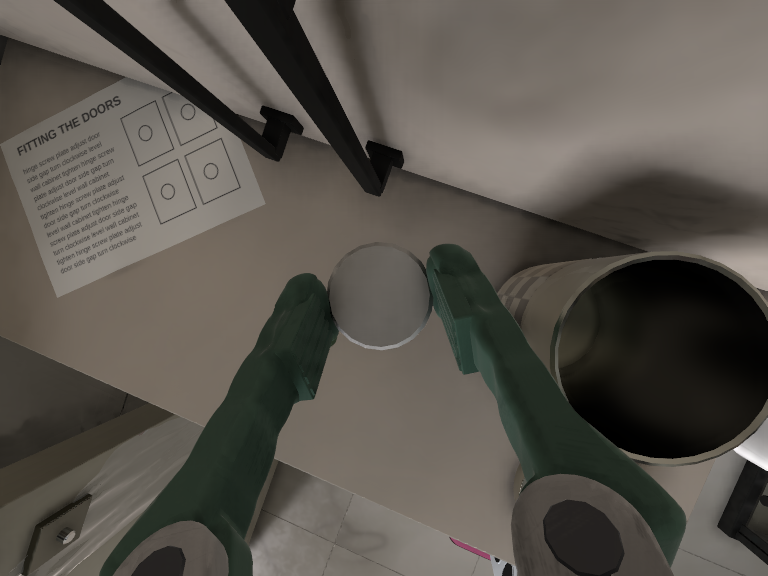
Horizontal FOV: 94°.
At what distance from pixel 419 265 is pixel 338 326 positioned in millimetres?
37

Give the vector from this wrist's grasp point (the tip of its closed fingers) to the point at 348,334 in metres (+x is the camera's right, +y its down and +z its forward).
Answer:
(-0.012, 0.015, -0.004)

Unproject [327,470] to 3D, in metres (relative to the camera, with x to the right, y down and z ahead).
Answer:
(-0.046, 0.148, 0.290)

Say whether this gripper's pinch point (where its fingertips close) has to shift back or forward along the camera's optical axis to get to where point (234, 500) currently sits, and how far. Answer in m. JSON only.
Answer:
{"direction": "back", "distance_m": 0.060}

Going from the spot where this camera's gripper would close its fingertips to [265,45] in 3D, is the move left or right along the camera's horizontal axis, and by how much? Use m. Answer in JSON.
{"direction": "left", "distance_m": 0.028}

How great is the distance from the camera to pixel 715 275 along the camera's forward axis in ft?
0.435

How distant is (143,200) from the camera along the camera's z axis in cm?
30.3

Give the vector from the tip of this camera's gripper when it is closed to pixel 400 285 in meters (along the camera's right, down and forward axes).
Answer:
(0.007, -0.003, -0.007)

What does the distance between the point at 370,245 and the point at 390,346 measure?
0.038m

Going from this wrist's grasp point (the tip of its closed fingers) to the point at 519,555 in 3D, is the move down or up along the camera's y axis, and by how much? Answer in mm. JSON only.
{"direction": "down", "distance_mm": 33}

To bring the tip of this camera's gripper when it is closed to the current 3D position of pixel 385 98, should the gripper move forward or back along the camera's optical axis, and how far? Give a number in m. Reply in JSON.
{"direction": "forward", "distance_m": 0.027}

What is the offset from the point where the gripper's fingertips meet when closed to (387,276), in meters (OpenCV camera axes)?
(0.003, -0.007, -0.006)

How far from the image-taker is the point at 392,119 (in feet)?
0.601

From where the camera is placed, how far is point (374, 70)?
14.2 centimetres

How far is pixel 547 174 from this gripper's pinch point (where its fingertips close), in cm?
11.3

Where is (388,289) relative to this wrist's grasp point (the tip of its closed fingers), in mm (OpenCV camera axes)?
(3, -2, -6)

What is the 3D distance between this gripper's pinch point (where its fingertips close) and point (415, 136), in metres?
0.105

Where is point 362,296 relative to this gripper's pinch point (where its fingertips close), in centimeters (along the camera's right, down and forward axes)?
(-0.7, 0.1, -0.5)

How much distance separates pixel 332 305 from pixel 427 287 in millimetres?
36

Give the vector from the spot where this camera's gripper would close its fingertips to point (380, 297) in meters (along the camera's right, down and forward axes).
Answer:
(0.000, 0.001, -0.006)
